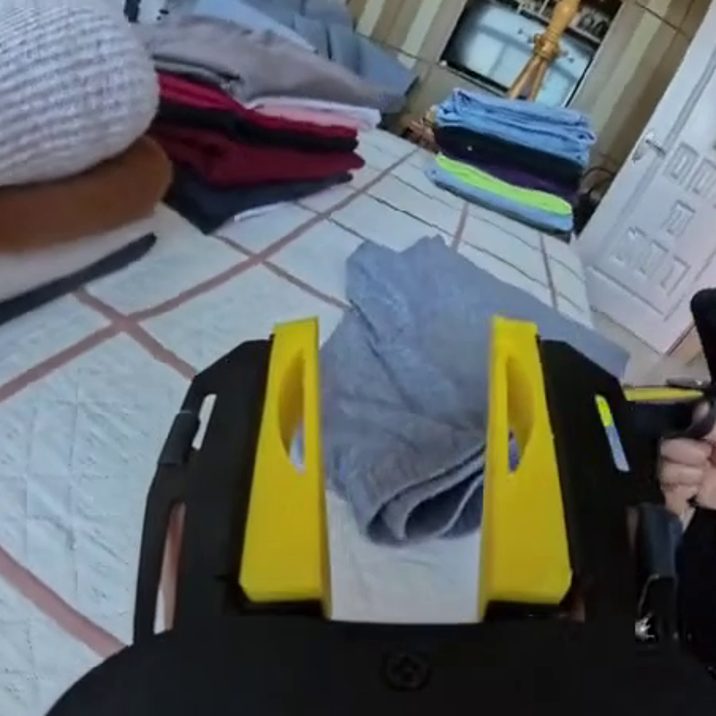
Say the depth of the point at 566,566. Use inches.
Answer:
2.5 in
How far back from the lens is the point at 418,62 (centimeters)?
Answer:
375.0 cm
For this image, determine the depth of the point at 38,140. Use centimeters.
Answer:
23.7 cm
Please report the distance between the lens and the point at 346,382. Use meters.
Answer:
0.396 m
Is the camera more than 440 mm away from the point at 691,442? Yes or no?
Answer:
No
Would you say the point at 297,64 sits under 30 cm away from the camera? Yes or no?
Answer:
No
